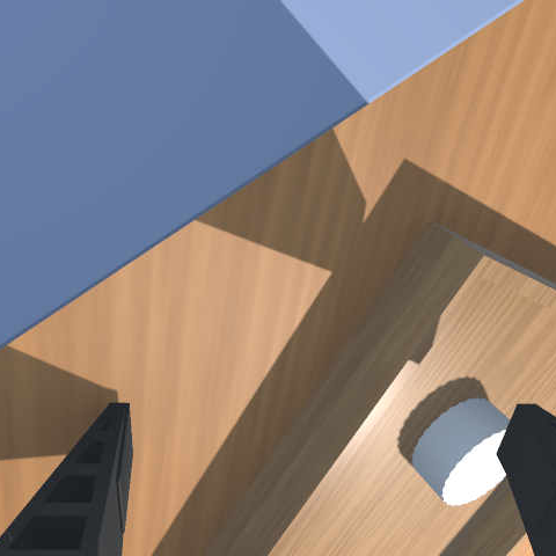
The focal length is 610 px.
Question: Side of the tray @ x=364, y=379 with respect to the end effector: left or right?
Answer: right

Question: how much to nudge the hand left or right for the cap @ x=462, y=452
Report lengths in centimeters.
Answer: right: 4.6

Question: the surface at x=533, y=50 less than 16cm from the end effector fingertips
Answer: Yes

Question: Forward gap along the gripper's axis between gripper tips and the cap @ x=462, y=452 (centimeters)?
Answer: 2.3

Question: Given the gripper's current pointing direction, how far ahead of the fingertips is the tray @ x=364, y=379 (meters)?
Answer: 0.013

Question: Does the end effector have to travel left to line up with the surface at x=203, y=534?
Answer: Yes

